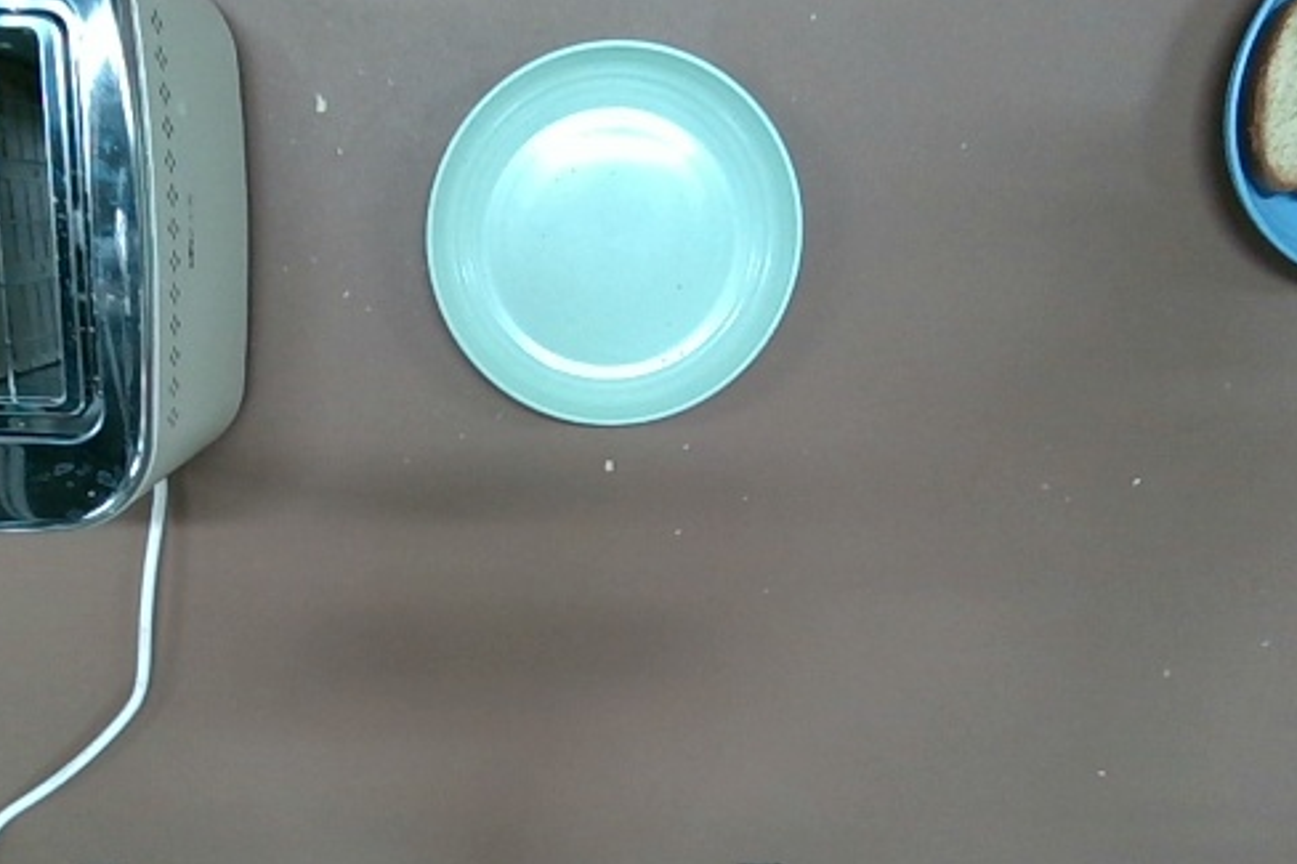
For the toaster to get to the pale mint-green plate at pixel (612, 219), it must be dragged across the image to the right.
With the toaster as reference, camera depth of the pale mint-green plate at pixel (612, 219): farther.
